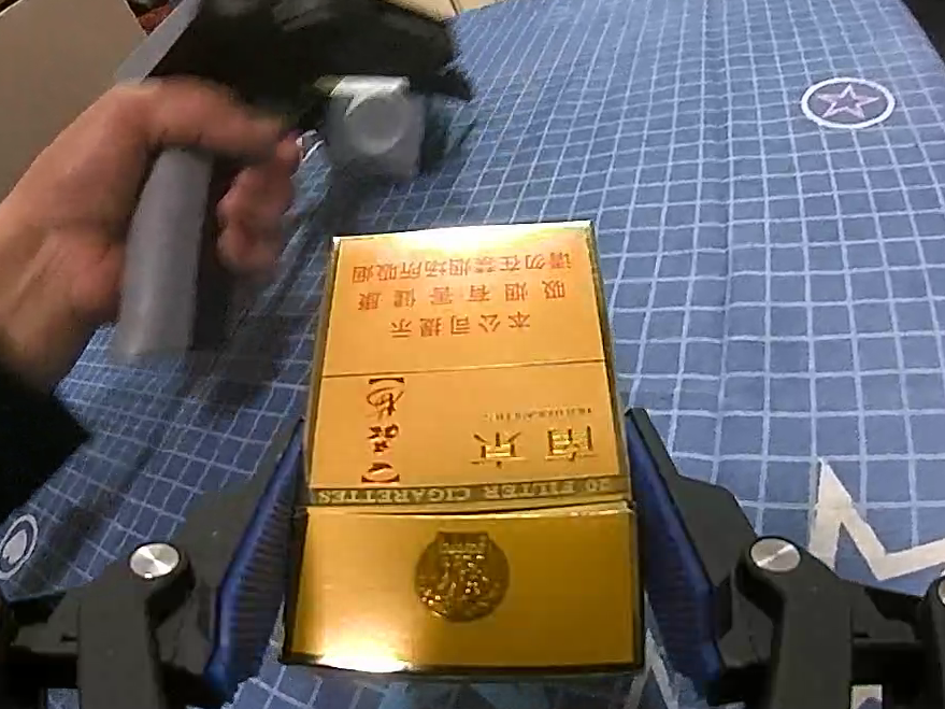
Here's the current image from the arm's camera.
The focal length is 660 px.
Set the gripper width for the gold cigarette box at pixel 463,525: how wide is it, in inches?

2.0 inches

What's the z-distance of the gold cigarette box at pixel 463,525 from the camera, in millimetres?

93 millimetres

